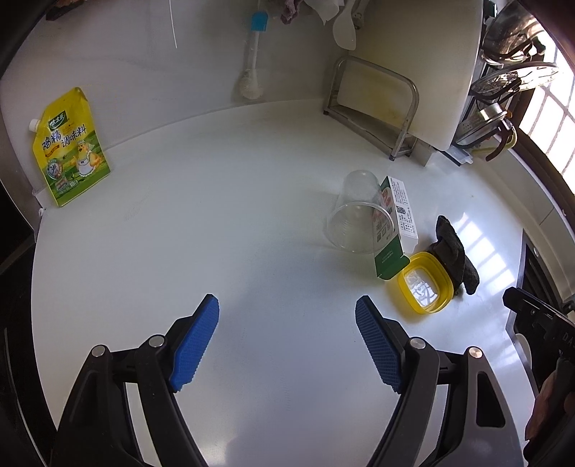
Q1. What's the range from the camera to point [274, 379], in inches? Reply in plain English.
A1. 6 inches, roughly.

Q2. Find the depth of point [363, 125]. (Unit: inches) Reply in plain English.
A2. It's 16 inches away.

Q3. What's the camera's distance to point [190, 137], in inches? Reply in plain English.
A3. 14 inches.

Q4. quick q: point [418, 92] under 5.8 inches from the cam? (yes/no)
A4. No.

